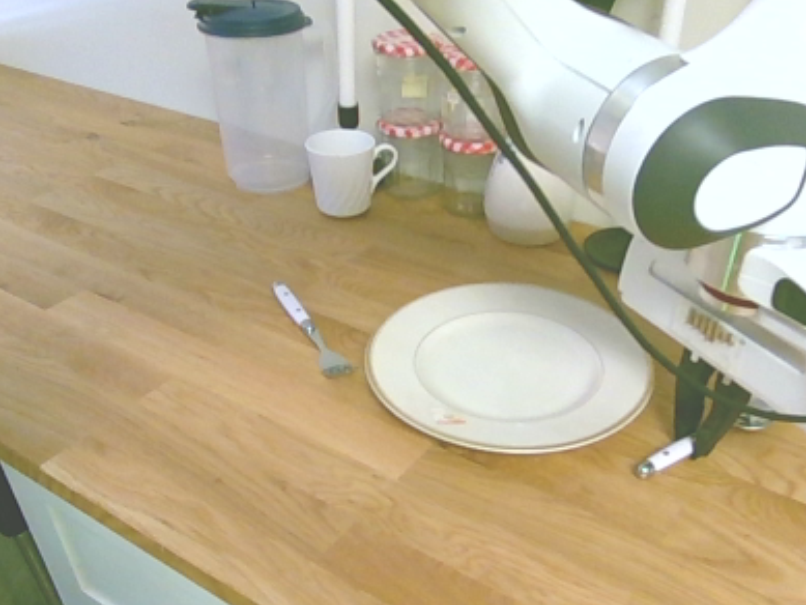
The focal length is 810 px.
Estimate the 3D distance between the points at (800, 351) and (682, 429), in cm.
14.7
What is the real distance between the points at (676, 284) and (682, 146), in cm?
20.4
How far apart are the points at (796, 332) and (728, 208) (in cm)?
11.9
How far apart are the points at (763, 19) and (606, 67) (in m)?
0.08
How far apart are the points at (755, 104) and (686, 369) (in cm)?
25.3
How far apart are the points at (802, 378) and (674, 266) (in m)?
0.12
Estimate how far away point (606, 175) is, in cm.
42.8
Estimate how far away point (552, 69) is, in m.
0.46
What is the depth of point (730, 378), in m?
0.58
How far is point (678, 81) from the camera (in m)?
0.40
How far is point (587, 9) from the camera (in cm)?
46.9
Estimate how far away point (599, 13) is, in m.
0.47
